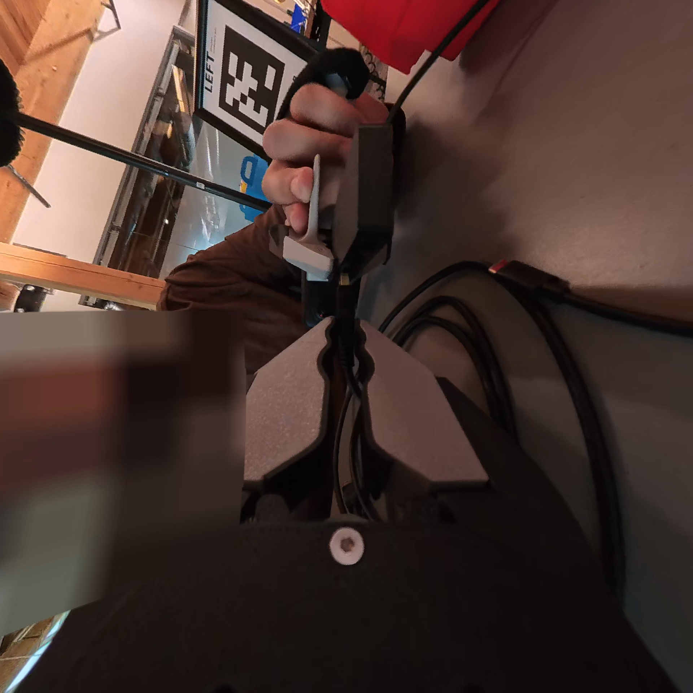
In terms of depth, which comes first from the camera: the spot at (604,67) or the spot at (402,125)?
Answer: The spot at (604,67) is closer.
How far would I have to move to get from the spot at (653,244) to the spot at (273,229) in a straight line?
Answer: 19.3 centimetres or so.
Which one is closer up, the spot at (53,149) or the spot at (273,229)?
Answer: Going with the spot at (273,229).
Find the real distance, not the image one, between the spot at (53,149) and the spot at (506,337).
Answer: Looks like 460.7 centimetres.
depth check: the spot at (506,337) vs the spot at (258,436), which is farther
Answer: The spot at (506,337), it's more distant.
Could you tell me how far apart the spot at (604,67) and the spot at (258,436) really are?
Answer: Around 18.3 centimetres, point to point.
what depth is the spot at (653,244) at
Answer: It's 8.8 centimetres away.
